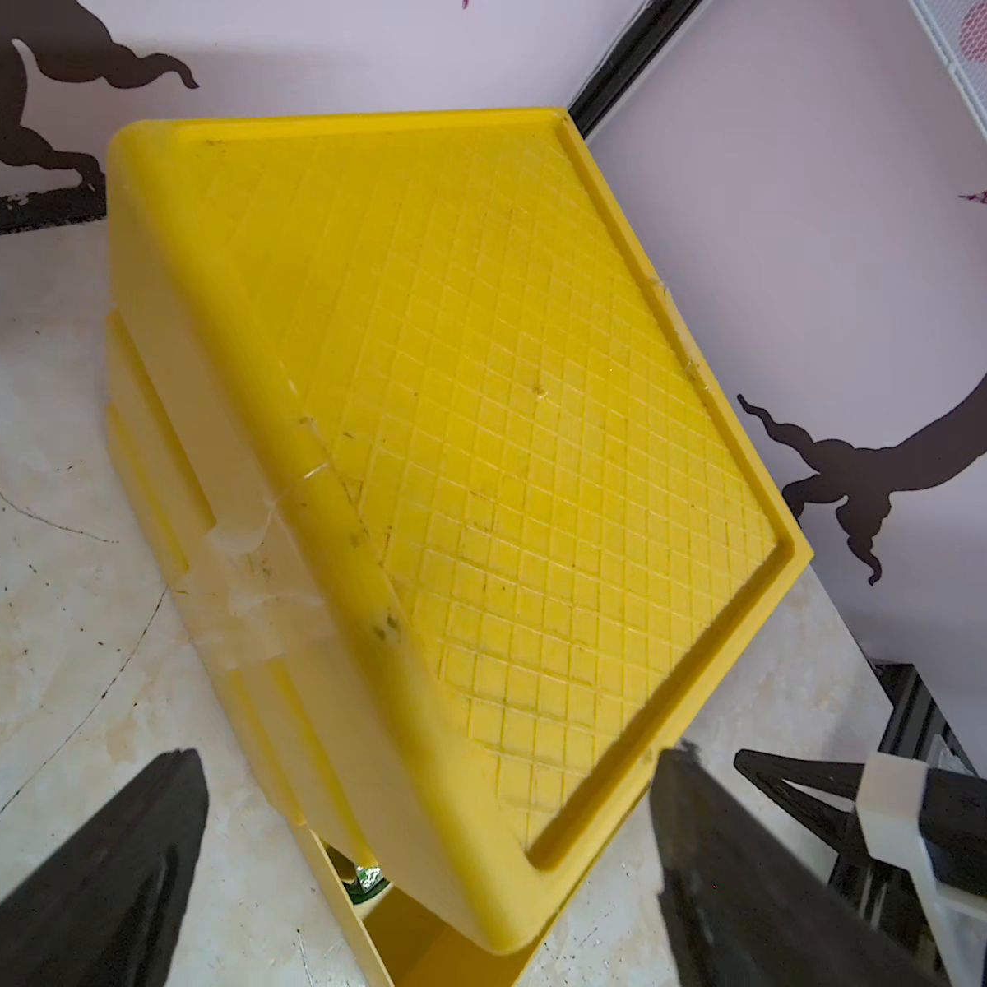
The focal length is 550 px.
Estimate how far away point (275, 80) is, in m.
0.407
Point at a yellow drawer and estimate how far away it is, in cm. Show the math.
Pixel: (471, 529)
Endpoints: (231, 122), (620, 820)
Apparent size = √((620 - 231)² + (820 - 122)²) = 799 px
Real size ≈ 19.8 cm
Distance = focal length × real size / apparent size = 550 × 19.8 / 799 = 13.6 cm
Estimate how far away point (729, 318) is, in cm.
68.3
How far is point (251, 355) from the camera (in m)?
0.131
